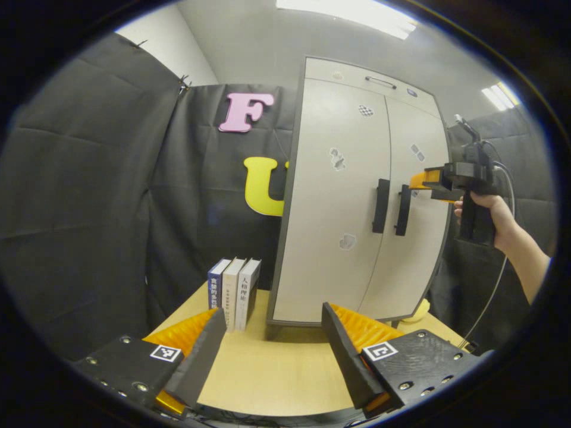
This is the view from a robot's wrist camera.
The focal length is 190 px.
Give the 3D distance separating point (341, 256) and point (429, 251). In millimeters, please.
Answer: 316 mm
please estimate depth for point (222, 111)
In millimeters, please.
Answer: 993 mm
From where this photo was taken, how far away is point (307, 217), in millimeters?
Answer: 464 mm
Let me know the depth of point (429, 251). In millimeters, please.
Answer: 472 mm
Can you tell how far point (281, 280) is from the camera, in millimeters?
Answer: 471 mm
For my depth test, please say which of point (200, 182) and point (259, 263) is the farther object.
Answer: Point (200, 182)
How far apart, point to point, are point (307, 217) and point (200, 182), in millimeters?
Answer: 747 mm
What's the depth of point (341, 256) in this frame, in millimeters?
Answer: 471 mm
